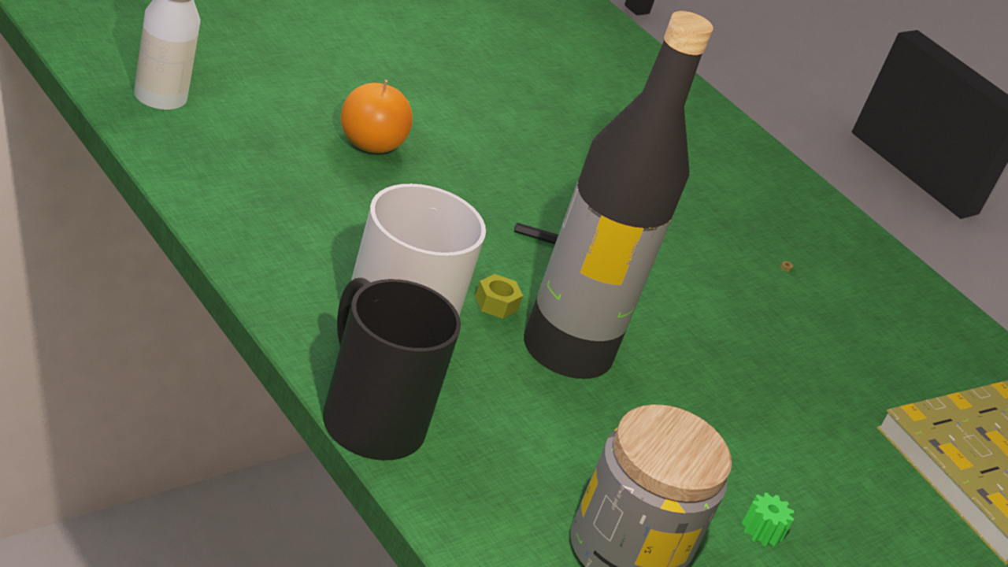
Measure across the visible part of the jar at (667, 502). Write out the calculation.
Physical size ~ 8.3 cm
Endpoints: (593, 471), (710, 520)
Size in the image = sqrt((710 - 593)**2 + (520 - 471)**2) = 127 px
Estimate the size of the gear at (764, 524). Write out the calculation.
Physical size ~ 3.4 cm
Endpoints: (756, 540), (779, 499)
Size in the image = sqrt((779 - 756)**2 + (540 - 499)**2) = 47 px
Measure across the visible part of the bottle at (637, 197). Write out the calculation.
Physical size ~ 7.4 cm
Endpoints: (580, 177), (674, 210)
Size in the image = sqrt((674 - 580)**2 + (210 - 177)**2) = 100 px
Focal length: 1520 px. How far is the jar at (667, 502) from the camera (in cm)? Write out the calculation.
Depth = focal length * physical size / size in the image = 1520 * 8.3 / 127 = 99.3 cm
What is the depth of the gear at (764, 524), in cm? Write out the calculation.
Depth = focal length * physical size / size in the image = 1520 * 3.4 / 47 = 110.0 cm
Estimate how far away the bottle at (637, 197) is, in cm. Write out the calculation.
Depth = focal length * physical size / size in the image = 1520 * 7.4 / 100 = 112.5 cm
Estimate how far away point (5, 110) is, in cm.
150.7
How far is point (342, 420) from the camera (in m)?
1.059
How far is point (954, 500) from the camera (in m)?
1.197
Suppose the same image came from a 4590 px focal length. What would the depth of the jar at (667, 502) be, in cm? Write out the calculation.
Depth = focal length * physical size / size in the image = 4590 * 8.3 / 127 = 300.0 cm
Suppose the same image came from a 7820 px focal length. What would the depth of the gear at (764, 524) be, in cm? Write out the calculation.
Depth = focal length * physical size / size in the image = 7820 * 3.4 / 47 = 565.7 cm
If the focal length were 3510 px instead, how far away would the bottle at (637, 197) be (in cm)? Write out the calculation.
Depth = focal length * physical size / size in the image = 3510 * 7.4 / 100 = 259.7 cm
